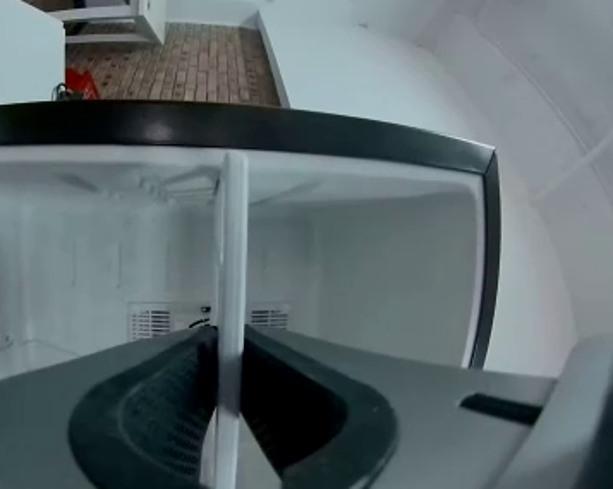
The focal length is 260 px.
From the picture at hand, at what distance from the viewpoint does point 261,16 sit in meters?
1.471

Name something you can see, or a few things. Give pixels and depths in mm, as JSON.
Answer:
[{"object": "shelf", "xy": [230, 268], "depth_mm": 89}]

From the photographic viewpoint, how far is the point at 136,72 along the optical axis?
101.4 centimetres

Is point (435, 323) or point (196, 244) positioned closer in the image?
point (435, 323)

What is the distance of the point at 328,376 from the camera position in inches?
3.05

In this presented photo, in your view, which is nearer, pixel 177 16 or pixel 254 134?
pixel 254 134

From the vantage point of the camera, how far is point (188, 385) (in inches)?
3.18

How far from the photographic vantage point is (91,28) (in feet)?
3.073

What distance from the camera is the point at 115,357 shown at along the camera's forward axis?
6.8cm

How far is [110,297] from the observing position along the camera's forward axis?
0.250m

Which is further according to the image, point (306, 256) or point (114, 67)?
point (114, 67)

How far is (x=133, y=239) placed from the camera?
25.5cm

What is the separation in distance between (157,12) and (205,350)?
5.596 ft

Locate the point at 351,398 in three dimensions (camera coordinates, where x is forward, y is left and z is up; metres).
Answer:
(0.068, -0.013, -0.041)

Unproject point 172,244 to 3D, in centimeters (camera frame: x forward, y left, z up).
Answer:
(27.5, 15.4, -0.3)

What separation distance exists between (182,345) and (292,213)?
10.05 inches

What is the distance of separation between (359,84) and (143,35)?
1.330 meters

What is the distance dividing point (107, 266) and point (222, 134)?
0.260 meters
